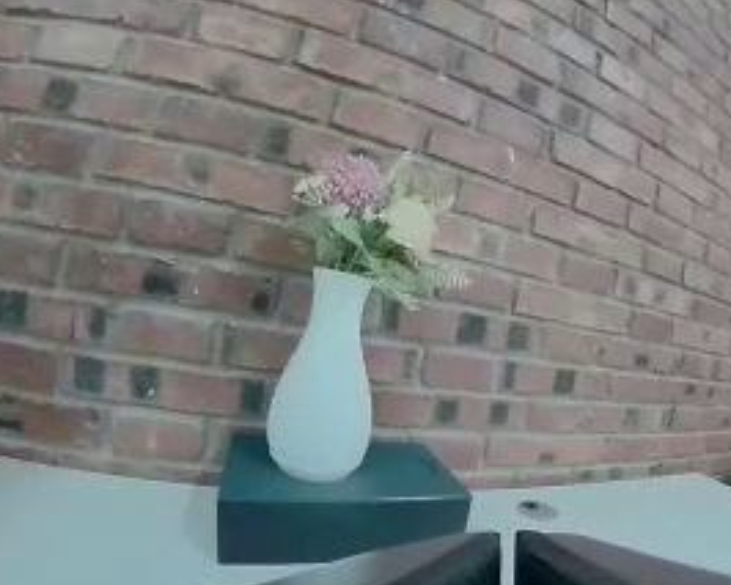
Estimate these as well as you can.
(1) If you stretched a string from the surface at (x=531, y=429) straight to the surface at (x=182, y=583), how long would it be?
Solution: 506 millimeters
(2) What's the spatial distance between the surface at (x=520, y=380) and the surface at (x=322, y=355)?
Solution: 327 millimeters
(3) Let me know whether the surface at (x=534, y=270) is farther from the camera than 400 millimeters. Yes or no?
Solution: yes
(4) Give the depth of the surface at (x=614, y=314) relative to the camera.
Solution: 617 millimeters
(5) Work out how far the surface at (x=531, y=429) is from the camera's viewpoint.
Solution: 591 millimeters
